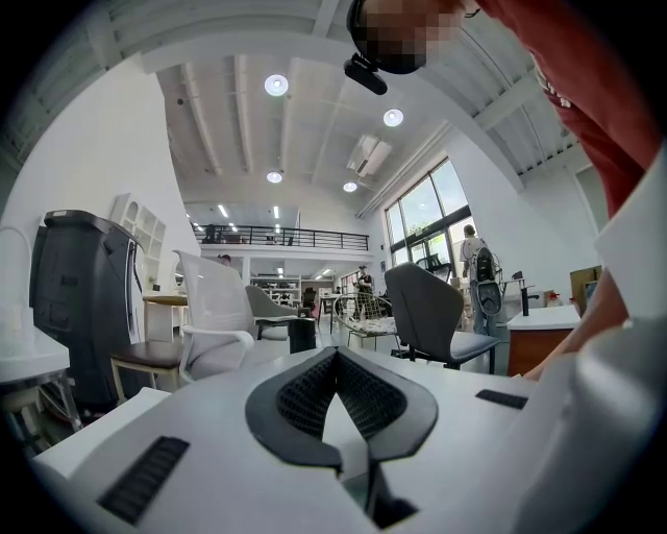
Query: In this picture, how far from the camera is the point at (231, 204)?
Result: 503.3 centimetres
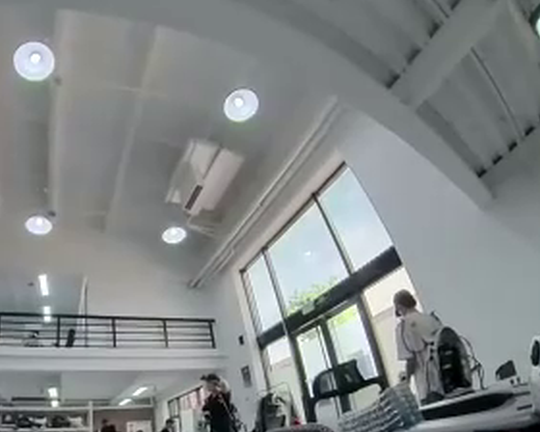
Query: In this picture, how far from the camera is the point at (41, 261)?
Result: 442.2 centimetres
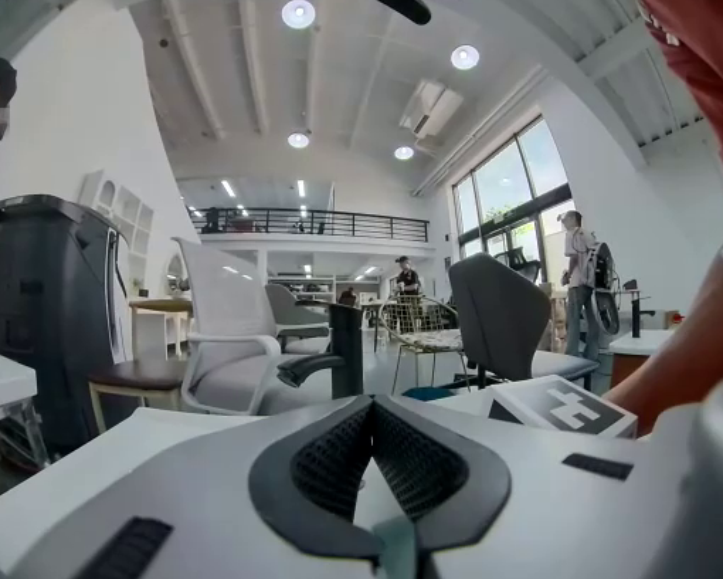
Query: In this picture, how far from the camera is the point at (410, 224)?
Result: 604.3 centimetres
